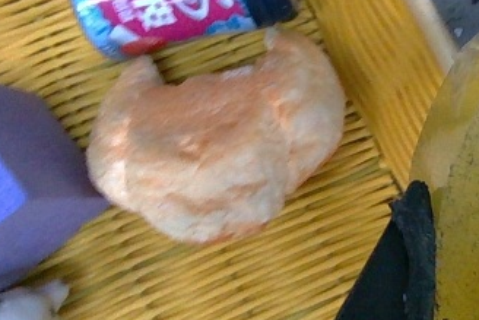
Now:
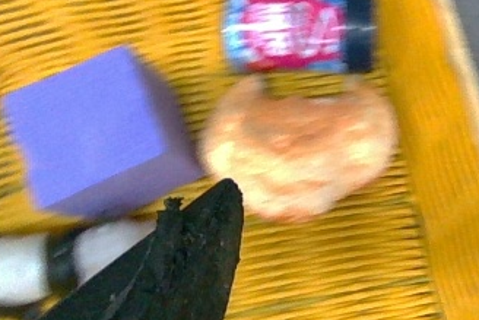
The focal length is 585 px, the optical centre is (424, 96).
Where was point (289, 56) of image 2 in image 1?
[176, 23]
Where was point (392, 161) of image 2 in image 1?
[349, 124]
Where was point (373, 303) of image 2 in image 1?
hidden
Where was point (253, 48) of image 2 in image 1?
[123, 25]
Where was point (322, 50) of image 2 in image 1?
[218, 5]
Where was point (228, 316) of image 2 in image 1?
out of view
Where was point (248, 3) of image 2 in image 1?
out of view
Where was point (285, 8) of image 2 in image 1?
out of view
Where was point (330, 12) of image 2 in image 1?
out of view
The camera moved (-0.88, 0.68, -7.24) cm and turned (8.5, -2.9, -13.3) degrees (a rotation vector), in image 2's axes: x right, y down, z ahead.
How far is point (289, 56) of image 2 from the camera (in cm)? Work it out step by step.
In image 1: (176, 23)
Lens distortion: small
Corrected for the turn = (176, 23) rotated by (-8.5, 2.9, 13.3) degrees = (226, 60)
Disparity in x = 226 − 289 = -63 px
Pixels from centre = 226 − 424 = -198 px
Depth = (focal length × move right − pixels from centre × move ahead) / disparity = (585 × (-0.88) − (-198) × (-7.24)) / (-63) = (-514.8 − 1433.52) / (-63) = -1948.32 / (-63) = 30.9 cm
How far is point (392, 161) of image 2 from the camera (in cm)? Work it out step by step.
In image 1: (349, 124)
Lens distortion: small
Corrected for the turn = (349, 124) rotated by (-8.5, 2.9, 13.3) degrees = (363, 196)
Disparity in y = 196 − 161 = 35 px
Pixels from centre = 196 − 96 = 100 px
Depth = (focal length × move down − pixels from centre × move ahead) / disparity = (585 × 0.68 − 100 × (-7.24)) / 35 = (397.8 − (-724)) / 35 = 1121.8 / 35 = 32.1 cm
